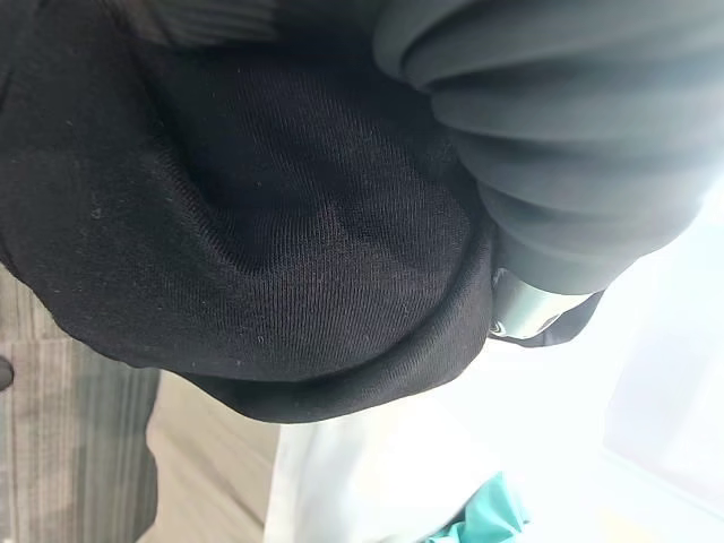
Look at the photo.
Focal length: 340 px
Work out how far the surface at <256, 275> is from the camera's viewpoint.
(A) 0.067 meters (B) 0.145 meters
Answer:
A
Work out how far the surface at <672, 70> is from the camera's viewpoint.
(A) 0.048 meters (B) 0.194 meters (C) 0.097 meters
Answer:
A
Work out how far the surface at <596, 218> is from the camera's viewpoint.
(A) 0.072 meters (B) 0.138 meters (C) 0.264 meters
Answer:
A
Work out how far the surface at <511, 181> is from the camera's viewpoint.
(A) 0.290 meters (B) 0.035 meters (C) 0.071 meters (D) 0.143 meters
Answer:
C
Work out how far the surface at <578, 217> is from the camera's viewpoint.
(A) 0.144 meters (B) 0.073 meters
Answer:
B
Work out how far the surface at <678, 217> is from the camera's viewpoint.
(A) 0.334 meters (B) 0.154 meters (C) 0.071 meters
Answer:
C
